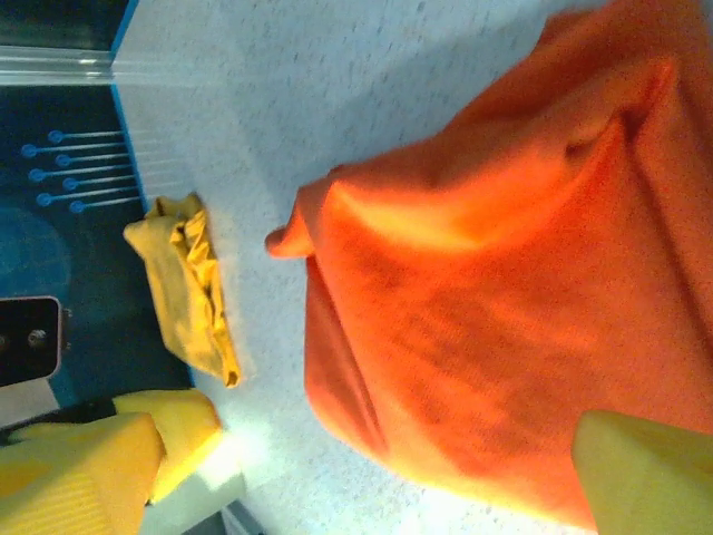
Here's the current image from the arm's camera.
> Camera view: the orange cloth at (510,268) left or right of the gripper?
Looks like right.
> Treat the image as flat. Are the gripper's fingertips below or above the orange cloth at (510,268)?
The gripper's fingertips appear below the orange cloth at (510,268) in the image.
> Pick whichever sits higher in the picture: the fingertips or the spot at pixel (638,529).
The fingertips are higher in the picture.
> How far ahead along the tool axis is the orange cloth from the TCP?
7.8 cm or so.
